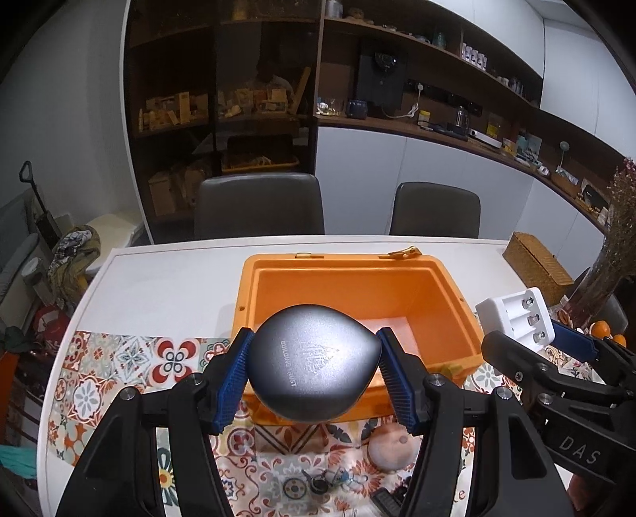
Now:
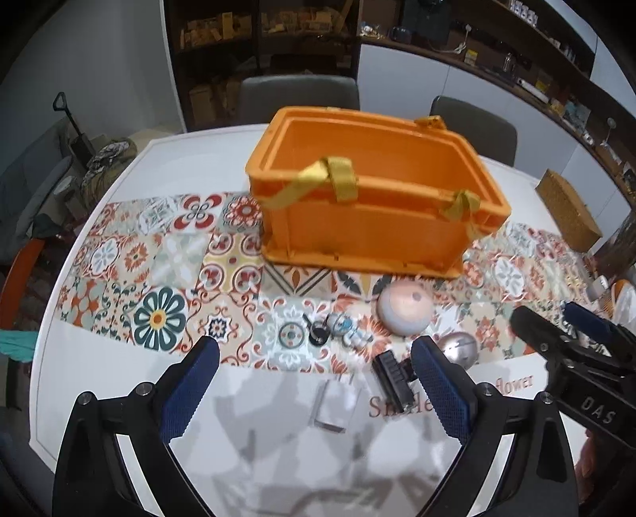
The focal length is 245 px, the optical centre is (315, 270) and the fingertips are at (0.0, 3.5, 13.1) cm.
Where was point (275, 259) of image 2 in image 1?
[264, 423]
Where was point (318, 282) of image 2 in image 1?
[309, 438]
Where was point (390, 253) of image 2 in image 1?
[374, 400]
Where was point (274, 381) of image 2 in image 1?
out of view
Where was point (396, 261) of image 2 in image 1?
[380, 405]
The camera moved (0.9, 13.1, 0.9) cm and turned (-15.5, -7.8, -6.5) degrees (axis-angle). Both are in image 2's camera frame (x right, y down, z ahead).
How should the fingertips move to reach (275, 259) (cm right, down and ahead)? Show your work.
Same point in image 1: (264, 423)
Lens distortion: too large to triangulate
Estimated depth ≈ 31.6 cm
Right of the camera = (x - centre x) * depth / focal length = (275 - 315) * 31.6 / 245 = -5.2 cm
Down from the camera = (y - centre y) * depth / focal length = (259 - 270) * 31.6 / 245 = -1.4 cm
From the fingertips = (right, down, depth) - fingertips = (-5.2, -1.4, 31.6) - (0.0, 3.5, 13.1) = (-5.2, -4.9, 18.5) cm
Would closing now pinch that exact spot? no
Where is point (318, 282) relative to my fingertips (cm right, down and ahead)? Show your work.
Same point in image 1: (309, 438)
Lens distortion: too large to triangulate
Estimated depth ≈ 31.9 cm
Right of the camera = (x - centre x) * depth / focal length = (318 - 315) * 31.9 / 245 = 0.4 cm
Down from the camera = (y - centre y) * depth / focal length = (282 - 270) * 31.9 / 245 = 1.6 cm
From the fingertips = (right, down, depth) - fingertips = (0.4, 1.6, 31.9) - (0.0, 3.5, 13.1) = (0.4, -1.9, 18.8) cm
Would closing now pinch that exact spot? no
